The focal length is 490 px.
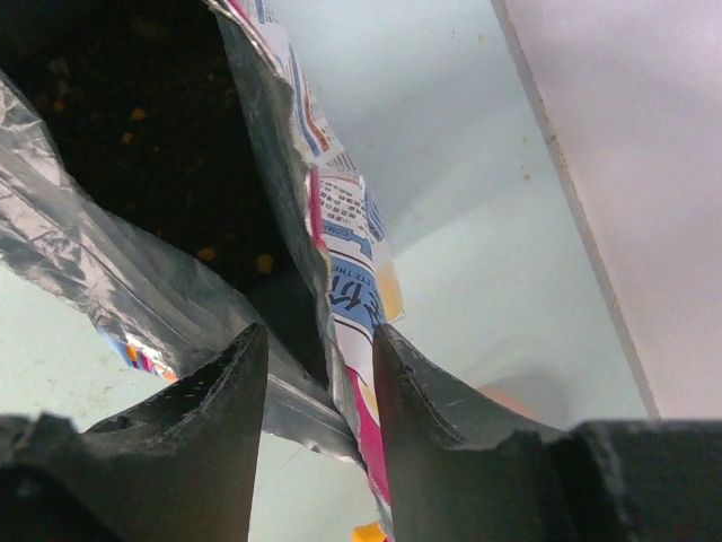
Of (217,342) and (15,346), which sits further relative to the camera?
(15,346)

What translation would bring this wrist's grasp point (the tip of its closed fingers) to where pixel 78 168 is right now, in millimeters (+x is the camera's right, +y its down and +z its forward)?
(-140, -74, 102)

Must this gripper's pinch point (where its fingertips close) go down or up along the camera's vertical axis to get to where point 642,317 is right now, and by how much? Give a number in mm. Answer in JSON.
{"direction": "down", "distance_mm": 35}

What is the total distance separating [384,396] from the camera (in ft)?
0.376

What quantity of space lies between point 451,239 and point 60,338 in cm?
35.5

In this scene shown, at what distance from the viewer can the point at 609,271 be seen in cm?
57.7

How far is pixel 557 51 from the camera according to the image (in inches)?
19.48

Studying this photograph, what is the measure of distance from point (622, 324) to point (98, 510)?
642 mm

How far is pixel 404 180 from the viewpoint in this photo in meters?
0.463

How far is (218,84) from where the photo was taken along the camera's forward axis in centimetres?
27.1

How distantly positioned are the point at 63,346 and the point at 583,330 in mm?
522

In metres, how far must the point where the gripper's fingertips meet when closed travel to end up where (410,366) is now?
0.051

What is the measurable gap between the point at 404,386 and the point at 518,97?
492mm

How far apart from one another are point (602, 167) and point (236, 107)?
40.2cm

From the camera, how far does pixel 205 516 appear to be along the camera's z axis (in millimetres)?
69

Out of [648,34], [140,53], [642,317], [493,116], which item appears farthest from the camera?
[642,317]

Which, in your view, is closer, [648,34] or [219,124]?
[219,124]

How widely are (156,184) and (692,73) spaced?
42.3cm

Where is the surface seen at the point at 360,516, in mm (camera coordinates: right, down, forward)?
(-2, 233, 461)

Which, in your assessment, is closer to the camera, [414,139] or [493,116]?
[414,139]

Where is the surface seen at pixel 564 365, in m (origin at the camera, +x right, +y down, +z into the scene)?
(0.223, 0.104, 0.556)

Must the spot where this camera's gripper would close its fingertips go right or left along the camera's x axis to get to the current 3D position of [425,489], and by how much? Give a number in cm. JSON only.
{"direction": "right", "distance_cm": 2.3}

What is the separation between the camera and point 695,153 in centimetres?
44.0

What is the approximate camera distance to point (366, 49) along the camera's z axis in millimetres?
442

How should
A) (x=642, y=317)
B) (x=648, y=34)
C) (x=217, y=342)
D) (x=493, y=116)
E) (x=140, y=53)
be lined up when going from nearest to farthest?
(x=217, y=342)
(x=140, y=53)
(x=648, y=34)
(x=493, y=116)
(x=642, y=317)

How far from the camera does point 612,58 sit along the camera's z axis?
45.6 centimetres

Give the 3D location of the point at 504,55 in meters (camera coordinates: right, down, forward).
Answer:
(0.145, -0.219, 0.506)
